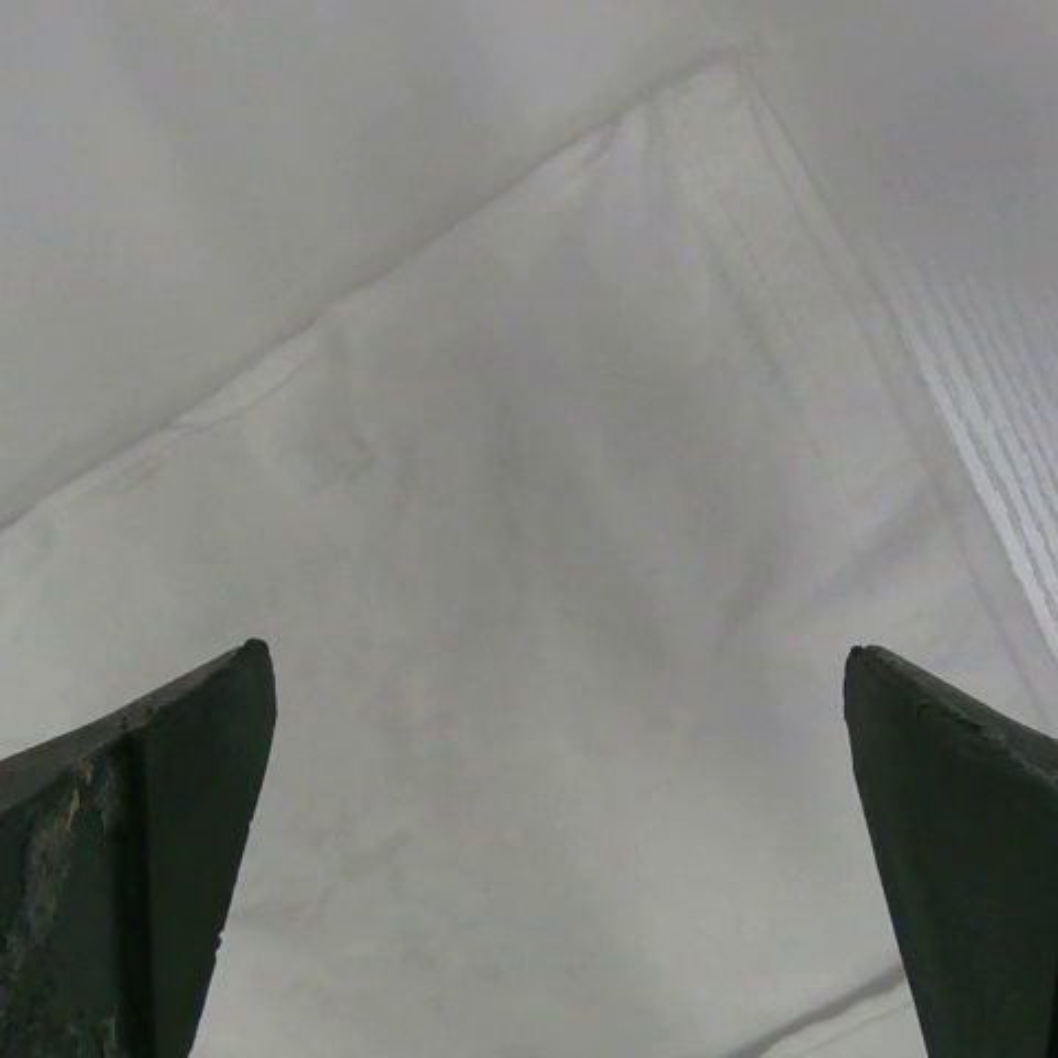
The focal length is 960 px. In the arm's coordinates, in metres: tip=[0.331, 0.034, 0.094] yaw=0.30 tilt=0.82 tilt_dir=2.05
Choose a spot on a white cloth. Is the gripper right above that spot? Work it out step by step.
White cloth: pixel (558, 501)
Going straight down, the gripper lands at: (621, 602)
Offset right in the image: about -0.015 m
Offset up in the image: about 0.023 m
Image right, in the arm's axes = (cos(yaw), sin(yaw)) = (cos(0.30), sin(0.30)) = (0.955, 0.296)
Image up, in the arm's axes = (-sin(yaw), cos(yaw)) = (-0.296, 0.955)
Move = offset right * image right + offset up * image up = -0.015 * (0.955, 0.296) + 0.023 * (-0.296, 0.955) = (-0.021, 0.018) m
New position = tip + move = (0.331, 0.034) + (-0.021, 0.018) = (0.310, 0.052) m
Length of the move = sqrt((-0.021)^2 + 0.018^2) = 0.028 m
Lined up (within 0.02 m)? 0.028 >= 0.02, so no
